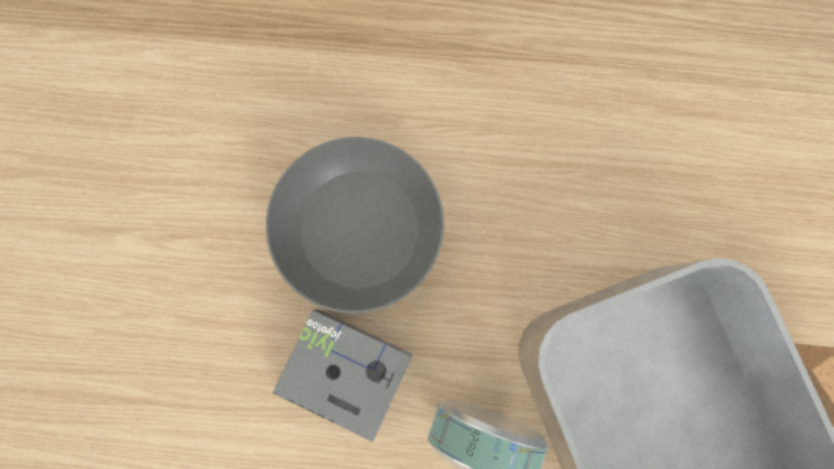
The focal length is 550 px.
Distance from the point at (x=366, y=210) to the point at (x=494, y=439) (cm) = 21.3 centimetres
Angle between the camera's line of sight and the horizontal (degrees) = 83 deg
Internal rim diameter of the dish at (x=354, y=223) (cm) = 13.9 centimetres
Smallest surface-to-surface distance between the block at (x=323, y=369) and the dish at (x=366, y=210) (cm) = 0.6 centimetres
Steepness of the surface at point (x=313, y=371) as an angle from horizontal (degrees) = 0 deg
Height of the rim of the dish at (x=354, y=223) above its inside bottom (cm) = 3.5 centimetres
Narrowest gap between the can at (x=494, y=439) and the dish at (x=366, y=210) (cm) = 8.3 centimetres
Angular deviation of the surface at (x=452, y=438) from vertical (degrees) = 46 deg
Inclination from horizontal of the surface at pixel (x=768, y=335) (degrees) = 90 deg
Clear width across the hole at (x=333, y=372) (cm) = 1.2 centimetres
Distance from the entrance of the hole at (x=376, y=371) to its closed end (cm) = 1.0 centimetres
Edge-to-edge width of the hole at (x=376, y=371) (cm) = 1.7 centimetres
